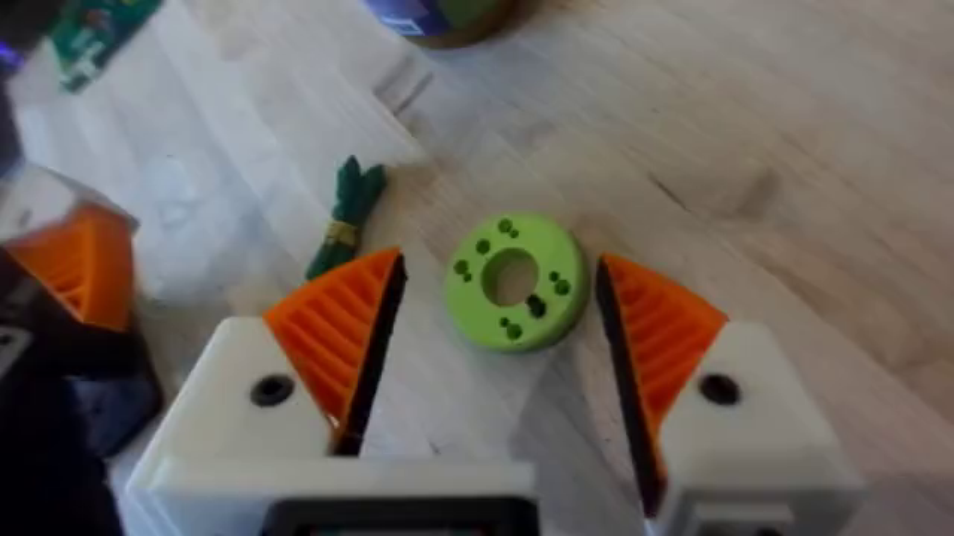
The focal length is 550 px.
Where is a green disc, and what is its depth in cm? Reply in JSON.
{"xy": [512, 328], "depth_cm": 32.8}
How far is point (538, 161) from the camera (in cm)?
37.8
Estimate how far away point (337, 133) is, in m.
0.465
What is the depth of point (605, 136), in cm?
36.3
